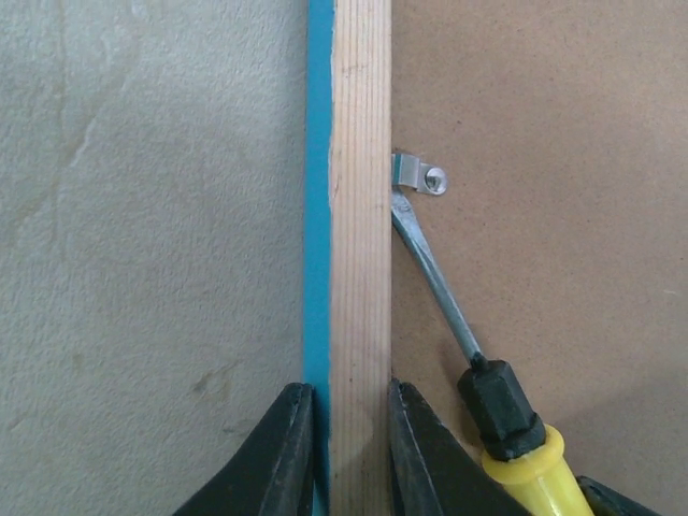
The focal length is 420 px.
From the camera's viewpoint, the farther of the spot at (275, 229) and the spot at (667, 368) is the spot at (667, 368).
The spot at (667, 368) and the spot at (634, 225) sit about 4.9 cm from each other.
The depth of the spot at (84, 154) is 8.8 cm.
